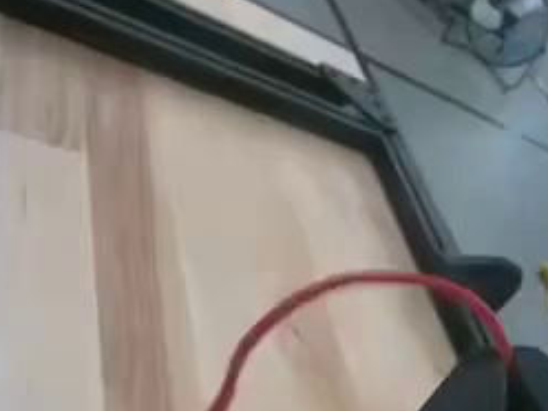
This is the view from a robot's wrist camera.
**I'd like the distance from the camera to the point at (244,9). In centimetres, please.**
64.1 centimetres

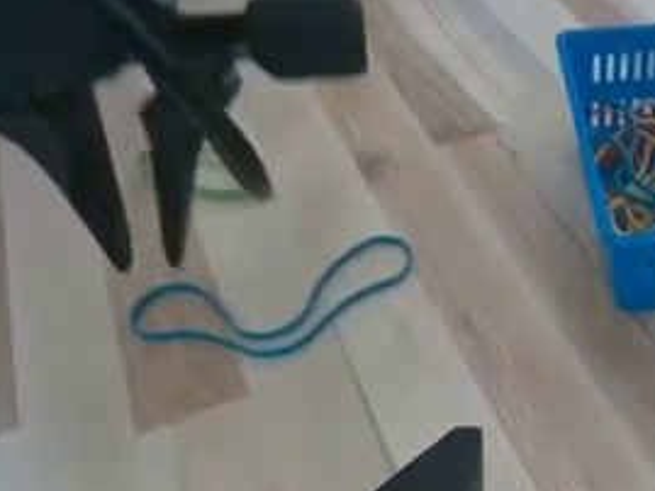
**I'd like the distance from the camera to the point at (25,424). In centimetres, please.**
35.2 centimetres

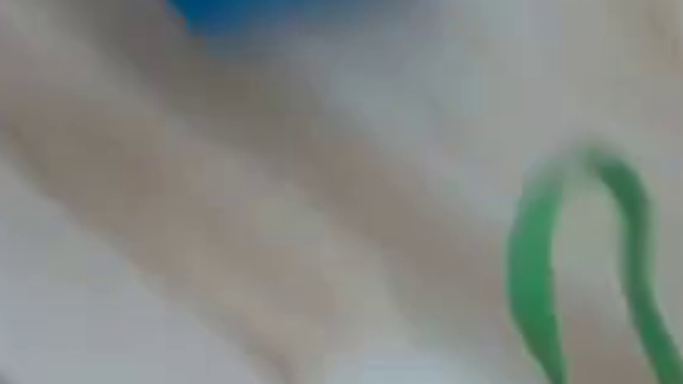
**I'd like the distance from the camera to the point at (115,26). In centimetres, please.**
26.7 centimetres

